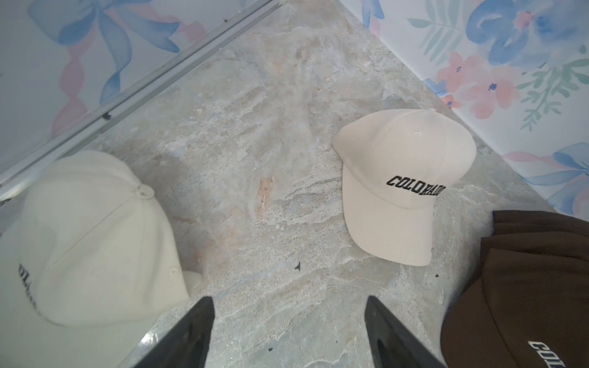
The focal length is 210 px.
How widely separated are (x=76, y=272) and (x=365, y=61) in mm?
495

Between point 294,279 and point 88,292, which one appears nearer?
point 88,292

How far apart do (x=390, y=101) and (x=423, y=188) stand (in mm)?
191

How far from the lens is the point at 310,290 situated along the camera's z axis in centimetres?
27.9

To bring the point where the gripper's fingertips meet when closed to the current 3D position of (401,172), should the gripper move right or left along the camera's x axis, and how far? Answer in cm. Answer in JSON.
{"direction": "right", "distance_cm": 15.2}

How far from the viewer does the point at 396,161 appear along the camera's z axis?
278 millimetres

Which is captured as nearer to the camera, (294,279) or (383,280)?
(294,279)

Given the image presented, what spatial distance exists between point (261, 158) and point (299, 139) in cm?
6.9

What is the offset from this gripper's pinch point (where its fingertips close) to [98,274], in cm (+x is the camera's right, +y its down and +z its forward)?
(-15.5, 1.6, 7.1)

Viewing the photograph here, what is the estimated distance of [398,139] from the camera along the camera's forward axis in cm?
27.2

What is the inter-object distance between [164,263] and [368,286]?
265mm

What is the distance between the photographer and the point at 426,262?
32.4 centimetres

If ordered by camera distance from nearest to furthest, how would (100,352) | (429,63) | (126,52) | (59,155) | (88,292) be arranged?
(88,292) < (100,352) < (59,155) < (126,52) < (429,63)

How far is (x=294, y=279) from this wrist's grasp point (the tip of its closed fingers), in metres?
0.195

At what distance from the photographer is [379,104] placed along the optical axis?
0.386 meters

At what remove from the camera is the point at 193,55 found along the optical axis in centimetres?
33.4

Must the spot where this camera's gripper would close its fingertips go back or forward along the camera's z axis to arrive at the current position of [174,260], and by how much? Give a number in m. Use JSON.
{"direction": "forward", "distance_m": 0.093}

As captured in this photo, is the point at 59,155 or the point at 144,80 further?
the point at 144,80

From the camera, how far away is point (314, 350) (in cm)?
26.4

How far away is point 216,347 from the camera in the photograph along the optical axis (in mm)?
240

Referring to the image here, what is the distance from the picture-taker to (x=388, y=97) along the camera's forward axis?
1.301ft

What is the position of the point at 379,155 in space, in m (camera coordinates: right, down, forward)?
(0.124, -0.040, 0.284)

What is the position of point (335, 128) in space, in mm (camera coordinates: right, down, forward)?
(77, -92, 350)

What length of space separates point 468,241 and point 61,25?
2.088 ft

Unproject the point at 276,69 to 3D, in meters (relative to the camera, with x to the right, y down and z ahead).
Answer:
(-0.024, -0.187, 0.350)

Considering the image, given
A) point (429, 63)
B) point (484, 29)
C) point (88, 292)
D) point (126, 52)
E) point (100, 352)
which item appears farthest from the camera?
point (429, 63)

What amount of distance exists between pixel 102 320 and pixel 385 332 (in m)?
0.219
